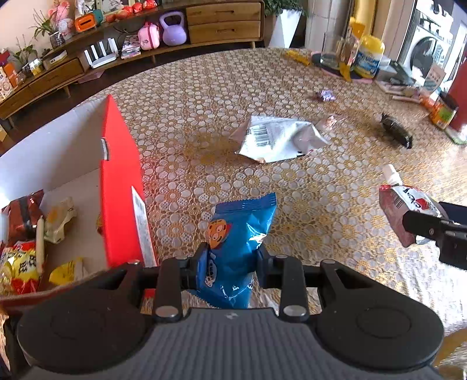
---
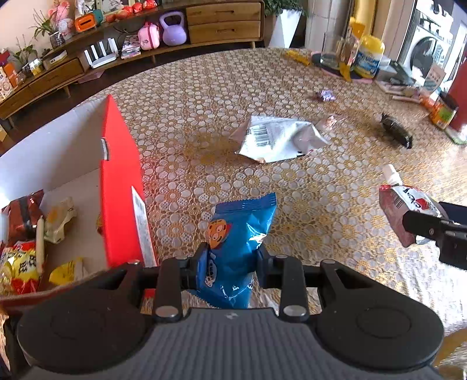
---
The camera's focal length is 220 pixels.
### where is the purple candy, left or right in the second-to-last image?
right

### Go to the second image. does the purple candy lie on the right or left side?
right

